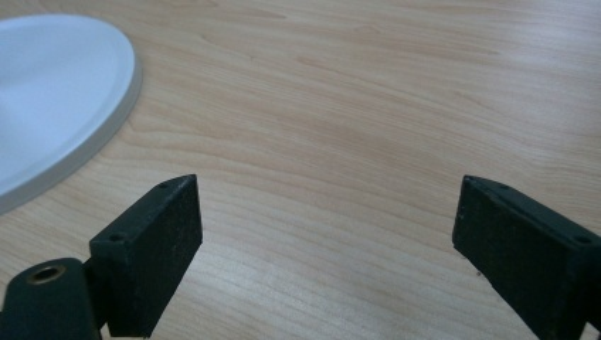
From the viewpoint of this photo, the point at (316, 84) is 22.0 centimeters away.
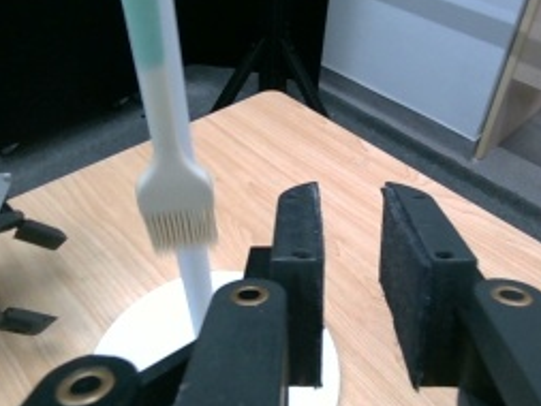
From the viewpoint of this photo, the point at (191, 65) is 184.0 centimeters away.
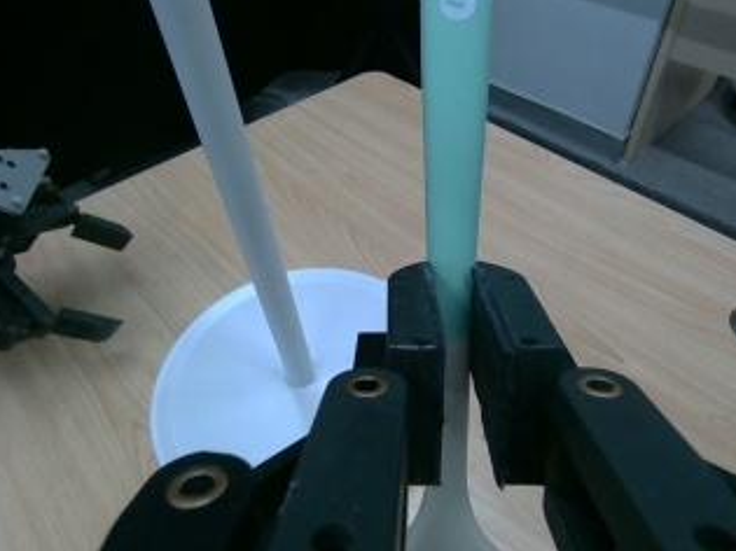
From the viewpoint of this photo, the point at (246, 332) is 39.2 centimeters away.
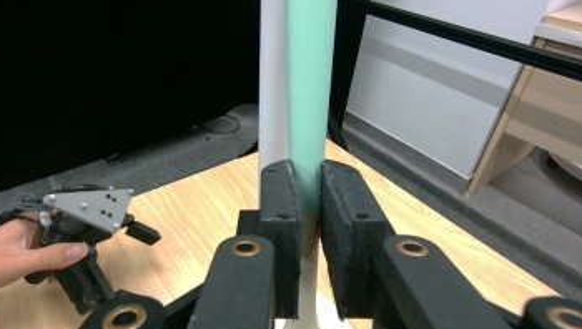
From the viewpoint of this photo, the point at (364, 321) is 43.0 centimeters away.
